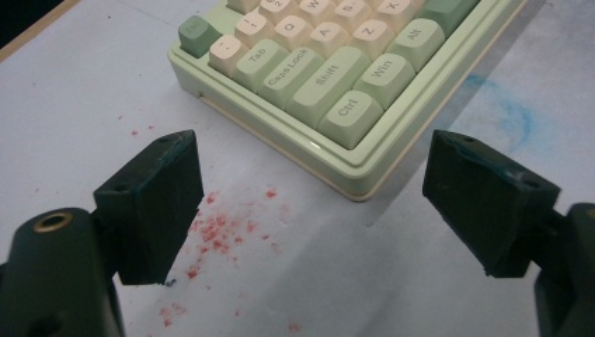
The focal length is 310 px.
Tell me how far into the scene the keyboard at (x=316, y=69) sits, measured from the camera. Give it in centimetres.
14.0cm
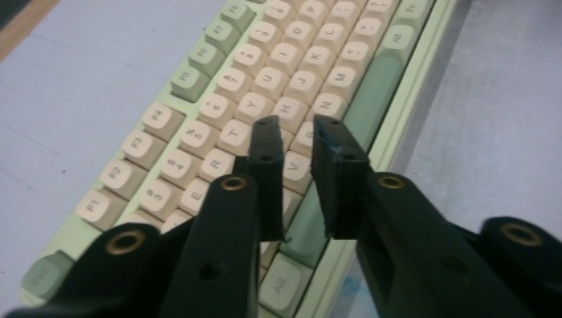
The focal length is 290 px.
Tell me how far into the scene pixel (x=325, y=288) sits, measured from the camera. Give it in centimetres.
12.3cm
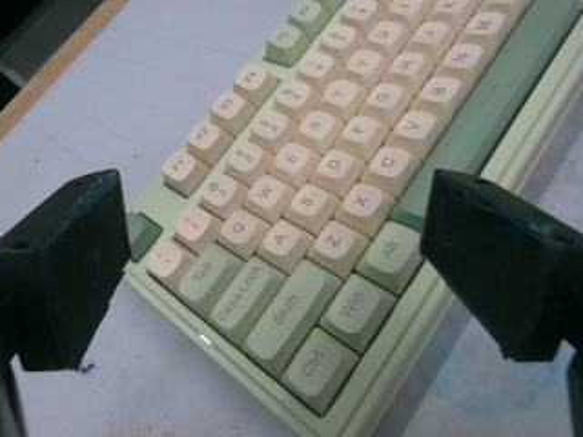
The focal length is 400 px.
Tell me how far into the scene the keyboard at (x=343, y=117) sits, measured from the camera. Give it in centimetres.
17.6cm
